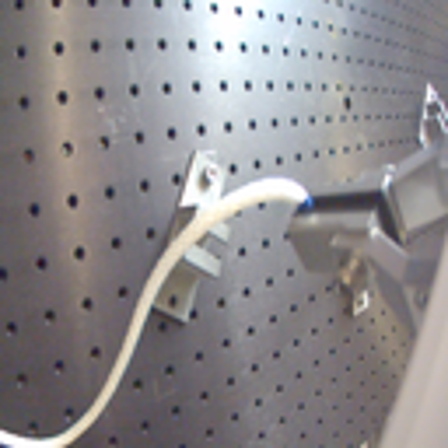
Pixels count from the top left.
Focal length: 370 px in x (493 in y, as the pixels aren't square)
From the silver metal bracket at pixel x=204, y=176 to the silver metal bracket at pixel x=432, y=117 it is 403 mm.
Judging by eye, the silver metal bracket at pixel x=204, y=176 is 261 mm from the camera.
